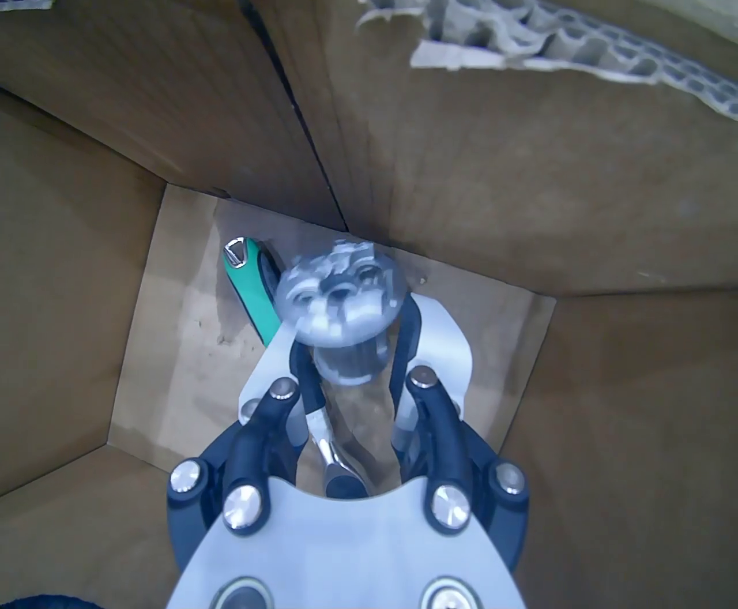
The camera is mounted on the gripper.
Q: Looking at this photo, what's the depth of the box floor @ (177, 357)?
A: Close to 0.206 metres.
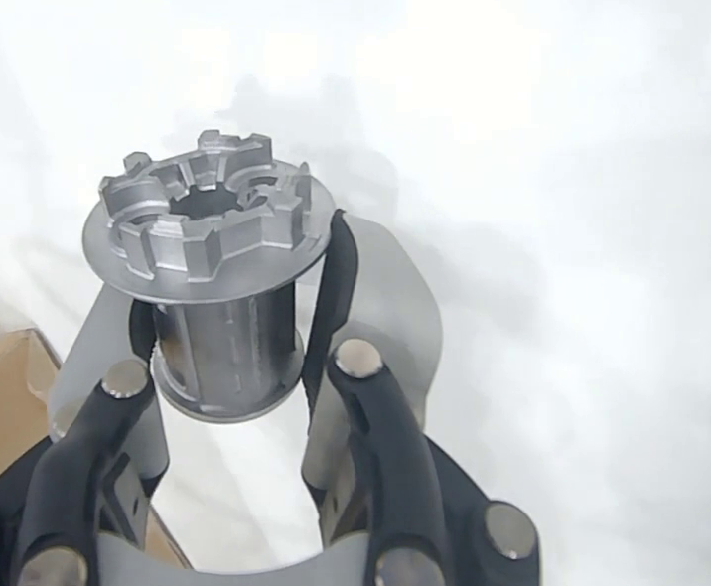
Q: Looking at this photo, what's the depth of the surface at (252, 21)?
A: Close to 0.125 metres.
